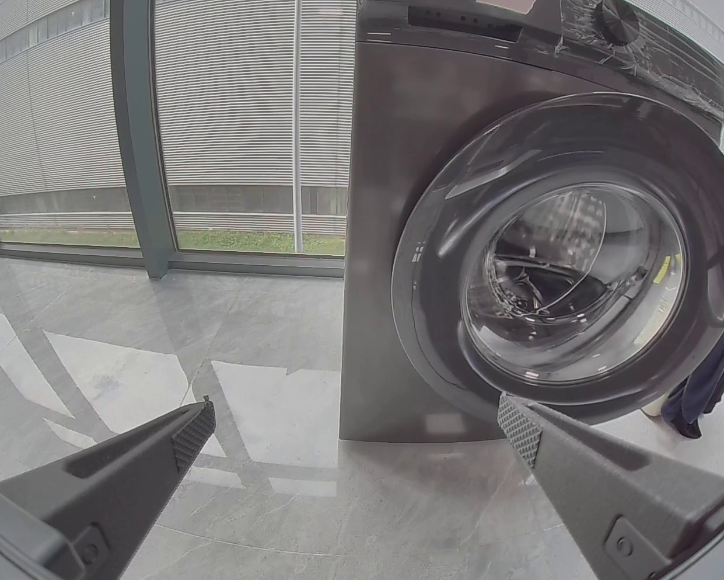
### 19 inches: is point (212, 153) farther than that from the camera?
Yes.

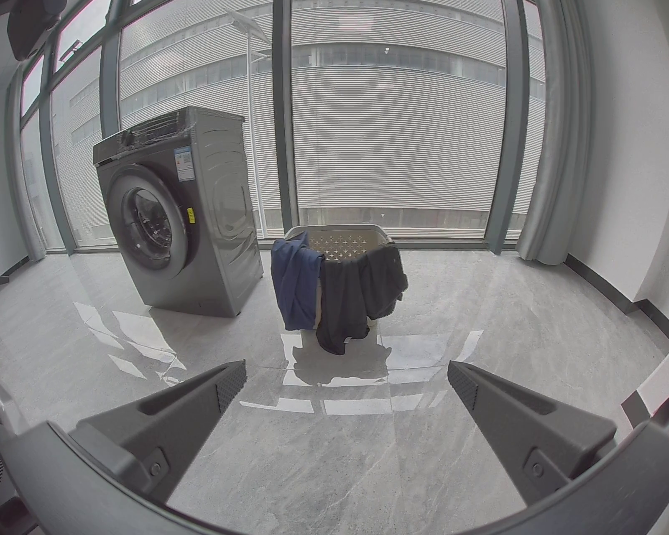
### 18 inches: is point (159, 231) farther than that from the camera?
Yes.

